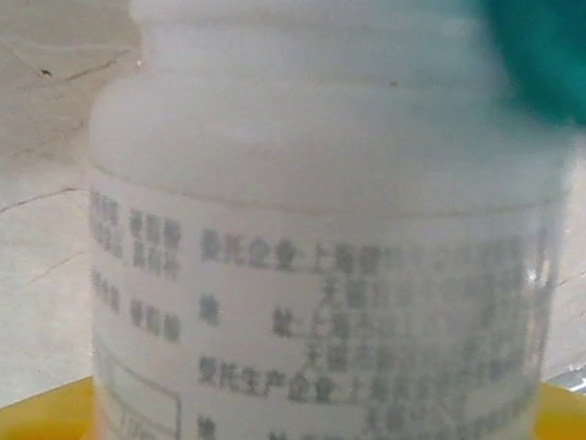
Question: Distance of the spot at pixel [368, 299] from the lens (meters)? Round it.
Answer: That's 0.05 meters.

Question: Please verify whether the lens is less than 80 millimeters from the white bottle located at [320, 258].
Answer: Yes

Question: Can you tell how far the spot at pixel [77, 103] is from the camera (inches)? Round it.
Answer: Looks like 4 inches.

